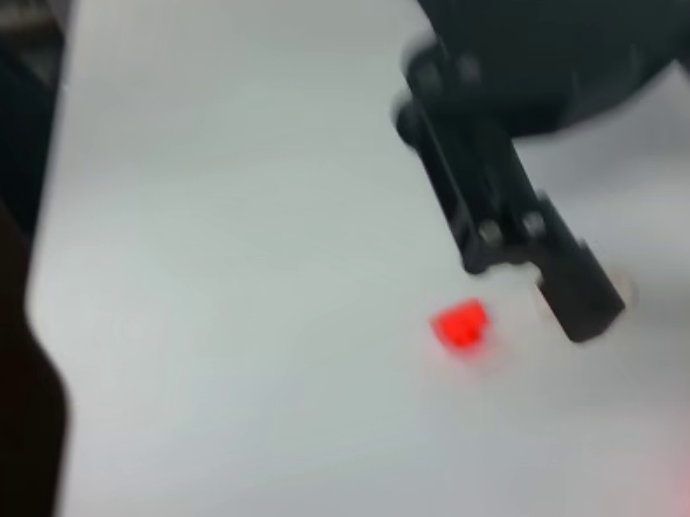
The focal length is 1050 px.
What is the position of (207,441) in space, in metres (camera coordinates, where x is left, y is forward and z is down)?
(0.048, 0.367, 0.064)

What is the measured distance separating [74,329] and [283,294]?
83 mm

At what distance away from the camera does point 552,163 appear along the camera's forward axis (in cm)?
42.2

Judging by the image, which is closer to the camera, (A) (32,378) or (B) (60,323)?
(B) (60,323)

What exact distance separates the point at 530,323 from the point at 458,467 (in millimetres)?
61

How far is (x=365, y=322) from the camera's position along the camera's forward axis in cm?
38.9

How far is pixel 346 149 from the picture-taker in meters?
0.446

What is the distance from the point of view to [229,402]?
0.376 metres

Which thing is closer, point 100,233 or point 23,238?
point 100,233

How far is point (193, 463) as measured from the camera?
0.362 meters

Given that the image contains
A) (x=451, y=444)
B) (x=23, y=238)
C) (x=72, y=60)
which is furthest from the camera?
(x=23, y=238)

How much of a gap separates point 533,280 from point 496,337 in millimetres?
28

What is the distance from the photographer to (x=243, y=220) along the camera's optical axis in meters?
0.430

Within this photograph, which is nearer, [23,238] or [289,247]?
[289,247]

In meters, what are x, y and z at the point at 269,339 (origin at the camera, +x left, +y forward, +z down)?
(0.028, 0.391, 0.030)

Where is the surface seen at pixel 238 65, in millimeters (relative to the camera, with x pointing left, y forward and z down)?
(50, 492, -90)

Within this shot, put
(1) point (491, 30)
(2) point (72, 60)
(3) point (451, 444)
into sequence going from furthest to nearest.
(2) point (72, 60) → (3) point (451, 444) → (1) point (491, 30)

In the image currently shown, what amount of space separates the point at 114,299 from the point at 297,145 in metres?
0.103

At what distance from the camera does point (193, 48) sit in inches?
19.88

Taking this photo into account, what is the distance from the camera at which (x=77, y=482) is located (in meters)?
0.365

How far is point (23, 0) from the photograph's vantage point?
5.672 ft

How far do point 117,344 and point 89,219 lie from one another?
7.0 centimetres
